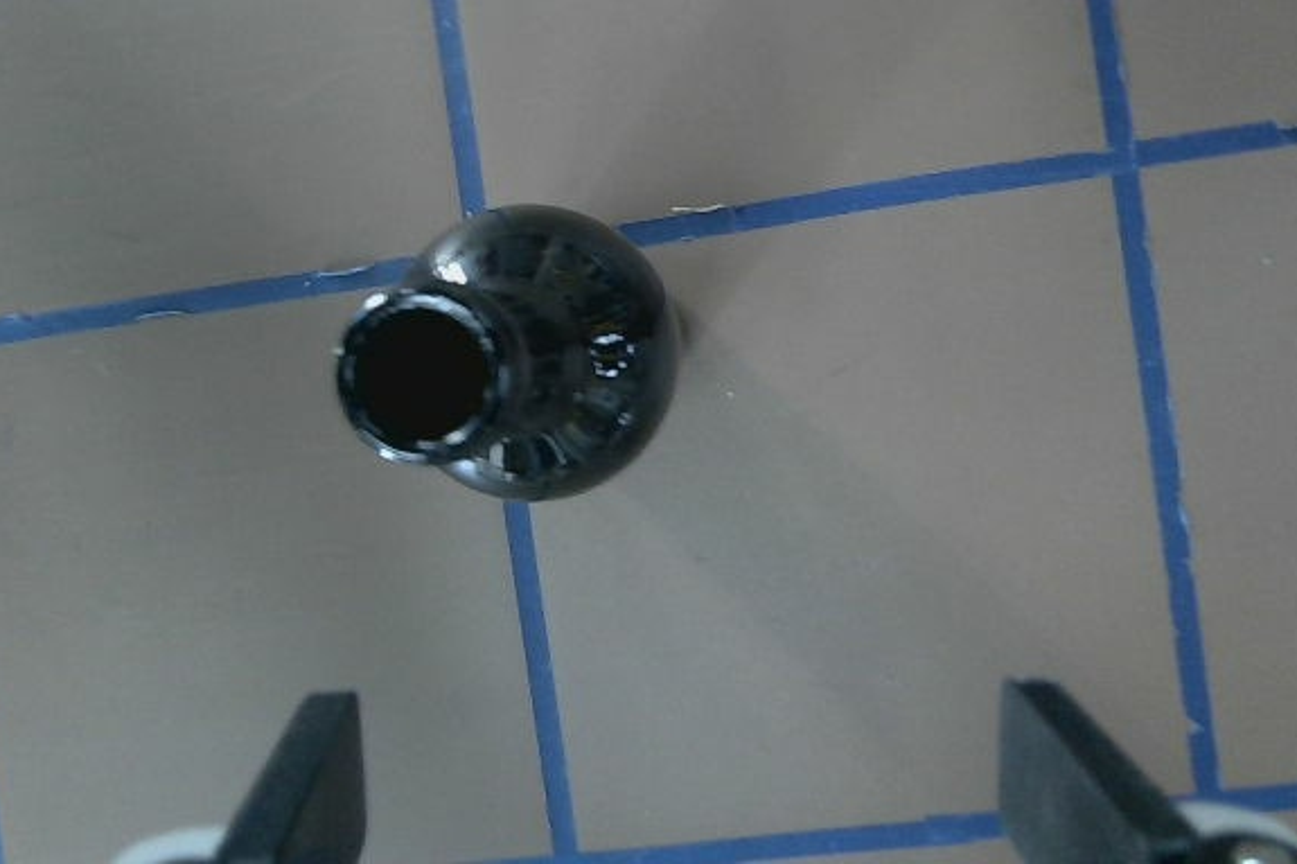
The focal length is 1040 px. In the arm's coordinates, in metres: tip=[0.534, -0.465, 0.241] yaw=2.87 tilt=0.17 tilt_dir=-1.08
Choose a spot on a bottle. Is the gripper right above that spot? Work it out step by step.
Bottle: at (513, 368)
Where the gripper would land: (703, 492)
Offset right in the image ≈ -0.024 m
Offset up in the image ≈ 0.052 m
Image right, in the arm's axes = (cos(yaw), sin(yaw)) = (cos(2.87), sin(2.87)) = (-0.963, 0.268)
Image up, in the arm's axes = (-sin(yaw), cos(yaw)) = (-0.268, -0.963)
Move = offset right × image right + offset up × image up = -0.024 × (-0.963, 0.268) + 0.052 × (-0.268, -0.963) = (0.009, -0.057) m
Target = tip + move = (0.534, -0.465) + (0.009, -0.057) = (0.543, -0.522) m
Length of the move = √(0.009² + (-0.057)²) = 0.058 m
Lined up (within 0.02 m)? 0.058 ≥ 0.02, so no
